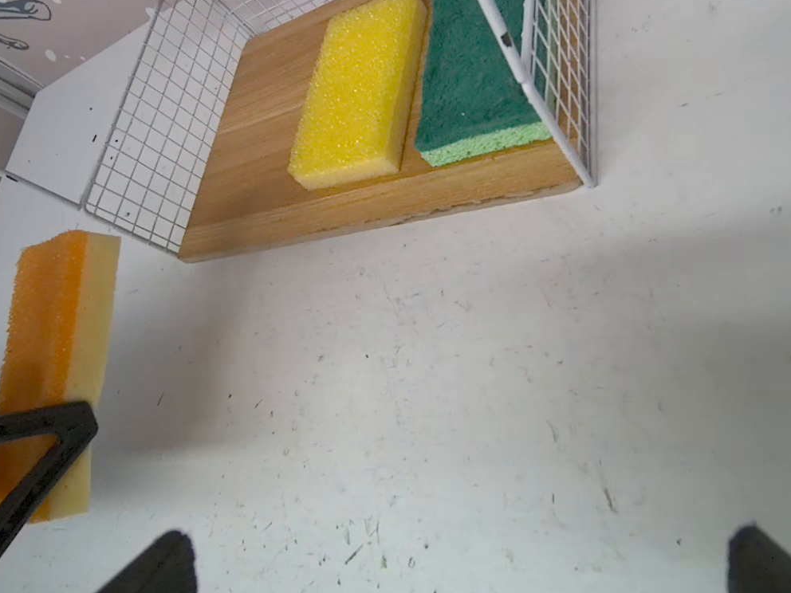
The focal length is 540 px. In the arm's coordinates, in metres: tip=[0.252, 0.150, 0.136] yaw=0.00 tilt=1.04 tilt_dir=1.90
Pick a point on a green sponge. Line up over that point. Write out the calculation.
Green sponge: at (476, 111)
Going straight down, the gripper lands at: (625, 554)
Gap right in the image ≈ -0.035 m
Gap up in the image ≈ 0.177 m
Image right, in the arm's axes = (cos(yaw), sin(yaw)) = (cos(0.00), sin(0.00)) = (1.000, 0.000)
Image up, in the arm's axes = (-sin(yaw), cos(yaw)) = (0.000, 1.000)
Move = gap right × image right + gap up × image up = -0.035 × (1.000, 0.000) + 0.177 × (0.000, 1.000) = (-0.035, 0.177) m
Goal = tip + move = (0.252, 0.150) + (-0.035, 0.177) = (0.217, 0.327) m
Distance to move = √((-0.035)² + 0.177²) = 0.180 m
Lined up before moving (within 0.02 m)? 0.180 ≥ 0.02, so no
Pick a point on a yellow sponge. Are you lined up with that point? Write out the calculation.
Yellow sponge: at (348, 144)
Going straight down, the gripper lands at: (625, 554)
Gap right in the image ≈ -0.116 m
Gap up in the image ≈ 0.190 m
Image right, in the arm's axes = (cos(yaw), sin(yaw)) = (cos(0.00), sin(0.00)) = (1.000, 0.000)
Image up, in the arm's axes = (-sin(yaw), cos(yaw)) = (0.000, 1.000)
Move = gap right × image right + gap up × image up = -0.116 × (1.000, 0.000) + 0.190 × (0.000, 1.000) = (-0.116, 0.190) m
Goal = tip + move = (0.252, 0.150) + (-0.116, 0.190) = (0.136, 0.340) m
Distance to move = √((-0.116)² + 0.190²) = 0.223 m
Lined up (within 0.02 m)? 0.223 ≥ 0.02, so no
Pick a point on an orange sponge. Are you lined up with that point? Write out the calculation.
Orange sponge: at (67, 270)
Going straight down, the gripper lands at: (625, 554)
Gap right in the image ≈ -0.207 m
Gap up in the image ≈ 0.107 m
Image right, in the arm's axes = (cos(yaw), sin(yaw)) = (cos(0.00), sin(0.00)) = (1.000, 0.000)
Image up, in the arm's axes = (-sin(yaw), cos(yaw)) = (0.000, 1.000)
Move = gap right × image right + gap up × image up = -0.207 × (1.000, 0.000) + 0.107 × (0.000, 1.000) = (-0.207, 0.107) m
Goal = tip + move = (0.252, 0.150) + (-0.207, 0.107) = (0.045, 0.257) m
Distance to move = √((-0.207)² + 0.107²) = 0.233 m
Lined up (within 0.02 m)? 0.233 ≥ 0.02, so no
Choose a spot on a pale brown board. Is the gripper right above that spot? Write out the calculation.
Pale brown board: at (253, 210)
Going straight down, the gripper lands at: (625, 554)
Gap right in the image ≈ -0.211 m
Gap up in the image ≈ 0.188 m
Image right, in the arm's axes = (cos(yaw), sin(yaw)) = (cos(0.00), sin(0.00)) = (1.000, 0.000)
Image up, in the arm's axes = (-sin(yaw), cos(yaw)) = (0.000, 1.000)
Move = gap right × image right + gap up × image up = -0.211 × (1.000, 0.000) + 0.188 × (0.000, 1.000) = (-0.211, 0.188) m
Goal = tip + move = (0.252, 0.150) + (-0.211, 0.188) = (0.041, 0.338) m
Distance to move = √((-0.211)² + 0.188²) = 0.283 m
Lined up (within 0.02 m)? 0.283 ≥ 0.02, so no
